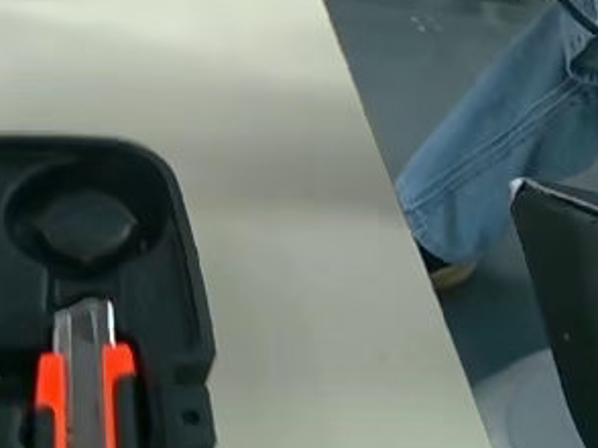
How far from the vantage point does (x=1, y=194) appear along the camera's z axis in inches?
10.86

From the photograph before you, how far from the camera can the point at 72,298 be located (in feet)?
0.838

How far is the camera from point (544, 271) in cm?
10.1

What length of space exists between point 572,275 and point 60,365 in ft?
0.567

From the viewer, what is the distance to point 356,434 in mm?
256

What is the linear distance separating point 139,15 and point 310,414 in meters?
0.246

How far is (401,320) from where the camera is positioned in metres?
0.294

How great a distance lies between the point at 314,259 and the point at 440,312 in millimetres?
49

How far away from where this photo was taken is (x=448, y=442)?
260mm

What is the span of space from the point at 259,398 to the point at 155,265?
0.054 metres

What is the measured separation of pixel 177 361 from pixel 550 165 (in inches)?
39.77

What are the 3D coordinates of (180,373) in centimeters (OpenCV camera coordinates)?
(-3.5, 4.3, 23.4)

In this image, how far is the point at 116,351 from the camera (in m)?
0.236

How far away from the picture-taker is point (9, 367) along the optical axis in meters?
0.239

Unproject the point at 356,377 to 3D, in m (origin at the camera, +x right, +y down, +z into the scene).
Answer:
(0.018, 0.050, 0.272)

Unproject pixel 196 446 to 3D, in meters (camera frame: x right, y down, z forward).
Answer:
(-0.028, 0.059, 0.215)

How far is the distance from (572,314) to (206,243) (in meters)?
0.218

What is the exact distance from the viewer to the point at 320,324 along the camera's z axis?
28.5 cm
